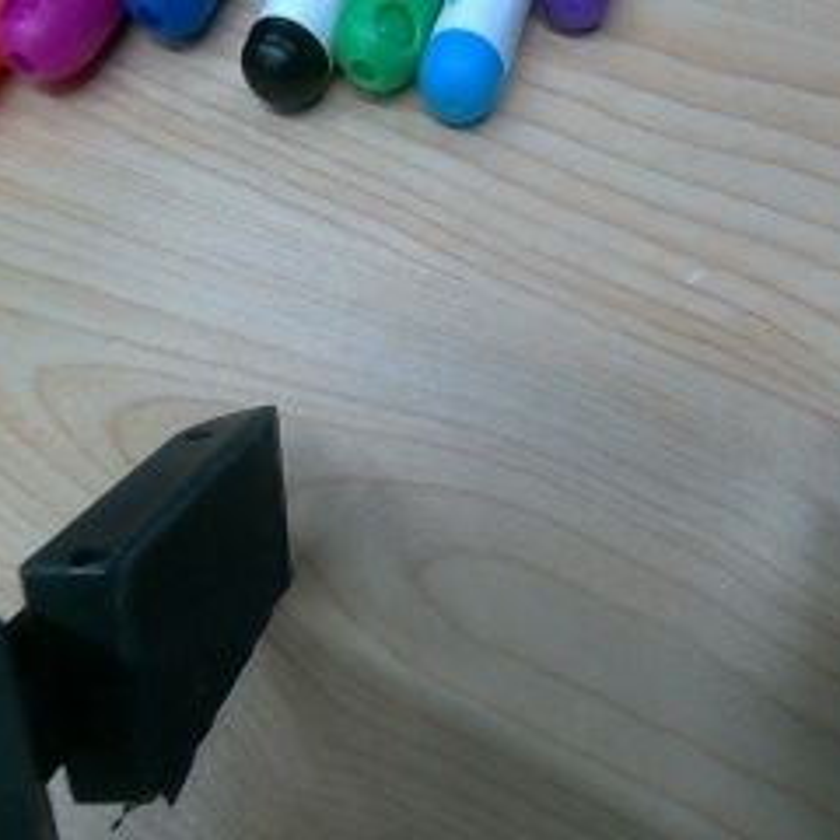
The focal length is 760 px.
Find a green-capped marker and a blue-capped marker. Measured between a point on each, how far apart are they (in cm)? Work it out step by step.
Green-capped marker: pixel (383, 43), depth ~ 13.3 cm
Blue-capped marker: pixel (453, 99), depth ~ 13.3 cm
Difference across the image ~ 1.6 cm
Depth difference = 13.3 - 13.3 = 0.0 cm
Straight-line distance = sqrt(difference across the image**2 + depth difference**2) = sqrt(1.6**2 + 0.0**2) = 1.6 cm
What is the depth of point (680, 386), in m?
0.116
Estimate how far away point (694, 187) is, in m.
0.134
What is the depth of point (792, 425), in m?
0.112
